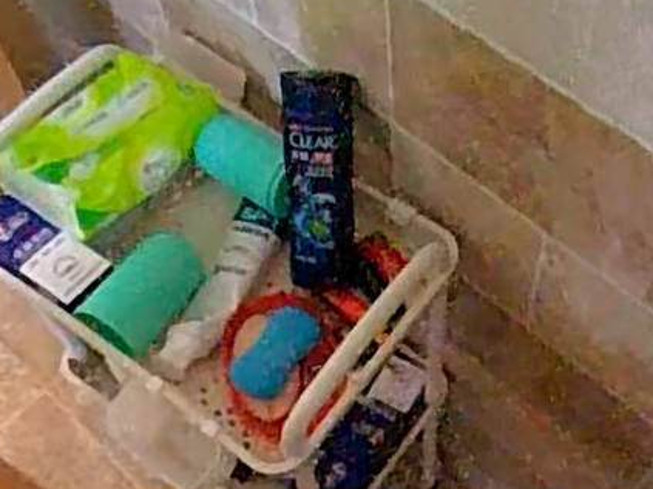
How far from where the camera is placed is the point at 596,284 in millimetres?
663

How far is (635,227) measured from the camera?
58.8 cm

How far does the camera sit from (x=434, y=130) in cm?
69.0

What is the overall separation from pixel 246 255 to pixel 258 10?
20.9cm

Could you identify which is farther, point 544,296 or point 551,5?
point 544,296

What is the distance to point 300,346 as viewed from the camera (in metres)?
0.769

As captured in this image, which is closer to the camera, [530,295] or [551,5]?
[551,5]

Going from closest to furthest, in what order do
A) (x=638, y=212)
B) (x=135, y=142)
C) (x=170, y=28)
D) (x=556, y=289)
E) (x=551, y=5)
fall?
(x=551, y=5)
(x=638, y=212)
(x=556, y=289)
(x=135, y=142)
(x=170, y=28)

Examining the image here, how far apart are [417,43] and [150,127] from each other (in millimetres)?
261

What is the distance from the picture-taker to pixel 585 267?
661 mm

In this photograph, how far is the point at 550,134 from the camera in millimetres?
595

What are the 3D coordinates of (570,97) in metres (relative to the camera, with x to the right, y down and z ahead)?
(0.147, -0.089, 0.548)

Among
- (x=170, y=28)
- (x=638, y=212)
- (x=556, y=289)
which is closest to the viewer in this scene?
(x=638, y=212)

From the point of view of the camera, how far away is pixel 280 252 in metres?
0.807

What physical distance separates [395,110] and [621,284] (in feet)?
0.703

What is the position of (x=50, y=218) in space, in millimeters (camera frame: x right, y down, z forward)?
(-222, -22, 788)

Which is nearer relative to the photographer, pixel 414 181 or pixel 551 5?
pixel 551 5

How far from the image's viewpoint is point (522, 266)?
72.4cm

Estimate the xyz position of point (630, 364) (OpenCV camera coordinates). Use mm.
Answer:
(232, 92, 691)

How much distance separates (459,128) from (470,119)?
0.057 feet

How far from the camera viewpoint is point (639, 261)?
1.978 ft

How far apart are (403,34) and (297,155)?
166mm

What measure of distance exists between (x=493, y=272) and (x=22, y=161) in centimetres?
39.5
